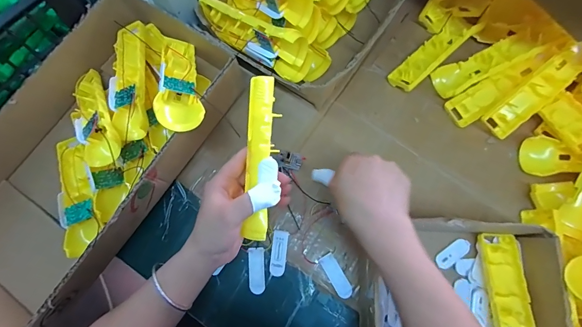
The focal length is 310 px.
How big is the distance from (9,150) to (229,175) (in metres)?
0.332

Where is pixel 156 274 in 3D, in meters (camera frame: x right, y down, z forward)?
(-0.138, 0.113, 0.319)

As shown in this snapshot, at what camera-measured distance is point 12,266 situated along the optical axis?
0.493m

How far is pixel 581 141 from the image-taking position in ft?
1.352

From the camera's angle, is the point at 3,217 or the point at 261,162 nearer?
the point at 261,162

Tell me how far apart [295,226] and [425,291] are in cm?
18.6

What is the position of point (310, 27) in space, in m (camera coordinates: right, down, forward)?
(0.024, -0.176, 0.407)

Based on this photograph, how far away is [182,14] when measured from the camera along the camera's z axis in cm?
40.7

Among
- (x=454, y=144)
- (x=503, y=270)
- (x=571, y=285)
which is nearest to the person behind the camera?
(x=571, y=285)

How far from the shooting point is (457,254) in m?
0.414

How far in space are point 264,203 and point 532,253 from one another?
1.074 ft

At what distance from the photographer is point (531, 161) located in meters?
0.437

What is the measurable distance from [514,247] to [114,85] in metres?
0.545

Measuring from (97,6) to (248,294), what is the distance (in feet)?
1.420

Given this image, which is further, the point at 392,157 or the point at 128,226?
the point at 392,157

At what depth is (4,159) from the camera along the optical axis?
41.7cm

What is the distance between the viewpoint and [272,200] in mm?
304

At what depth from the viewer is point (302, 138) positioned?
1.480 feet

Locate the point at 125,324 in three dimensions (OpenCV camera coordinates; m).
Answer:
(-0.164, 0.158, 0.306)

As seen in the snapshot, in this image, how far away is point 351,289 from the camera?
40.4cm

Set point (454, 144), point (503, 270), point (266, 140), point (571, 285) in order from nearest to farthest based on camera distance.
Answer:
point (266, 140) → point (571, 285) → point (503, 270) → point (454, 144)

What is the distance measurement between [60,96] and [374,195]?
447mm
